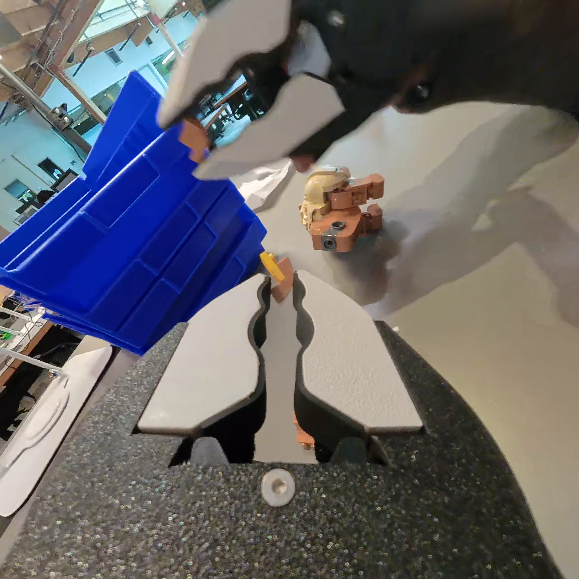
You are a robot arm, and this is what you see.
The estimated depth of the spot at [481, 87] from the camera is 21.8 cm.
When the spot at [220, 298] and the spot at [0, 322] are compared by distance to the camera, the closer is the spot at [220, 298].
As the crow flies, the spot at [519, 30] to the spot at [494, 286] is 16.6 cm.
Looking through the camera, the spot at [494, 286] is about 19.7 cm away.
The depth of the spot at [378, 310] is 23.4 cm.
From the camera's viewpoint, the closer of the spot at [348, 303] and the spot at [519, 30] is the spot at [348, 303].
